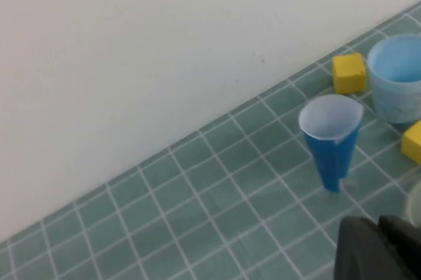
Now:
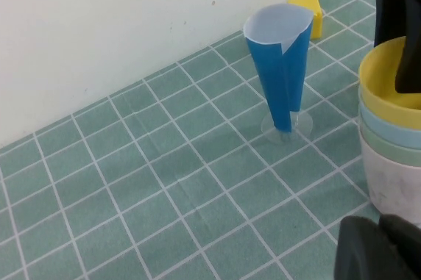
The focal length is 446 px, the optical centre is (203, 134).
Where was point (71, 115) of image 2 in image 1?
[138, 166]
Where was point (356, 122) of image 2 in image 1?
[398, 184]
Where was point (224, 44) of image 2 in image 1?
[273, 95]
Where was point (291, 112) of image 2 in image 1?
[340, 179]
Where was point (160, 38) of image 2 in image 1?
[214, 96]
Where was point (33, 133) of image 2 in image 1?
[106, 184]
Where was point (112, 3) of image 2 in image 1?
[173, 74]
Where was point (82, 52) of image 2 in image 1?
[148, 115]
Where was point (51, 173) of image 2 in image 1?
[126, 224]
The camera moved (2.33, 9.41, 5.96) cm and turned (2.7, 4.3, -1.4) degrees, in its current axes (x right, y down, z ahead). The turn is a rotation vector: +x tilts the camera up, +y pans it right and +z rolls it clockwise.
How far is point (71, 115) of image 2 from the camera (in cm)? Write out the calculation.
Match in image 1: (138, 166)
Lens distortion: small
With the camera's turn undone = (138, 166) rotated by (-2.7, -4.3, 1.4) degrees = (102, 186)
Shift in y = 186 - 115 = 71 px
Pixels from centre = 186 - 134 = 52 px
Depth = (focal length * move down - pixels from centre * move ahead) / shift = (446 * 9.41 - 52 * 5.96) / 71 = (4196.86 - 309.92) / 71 = 3886.94 / 71 = 54.7 cm
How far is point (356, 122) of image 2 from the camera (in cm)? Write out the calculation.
Match in image 1: (398, 184)
Lens distortion: small
With the camera's turn undone = (398, 184) rotated by (-2.7, -4.3, 1.4) degrees = (359, 208)
Shift in y = 208 - 122 = 86 px
Pixels from centre = 208 - 134 = 74 px
Depth = (focal length * move down - pixels from centre * move ahead) / shift = (446 * 9.41 - 74 * 5.96) / 86 = (4196.86 - 441.04) / 86 = 3755.82 / 86 = 43.7 cm
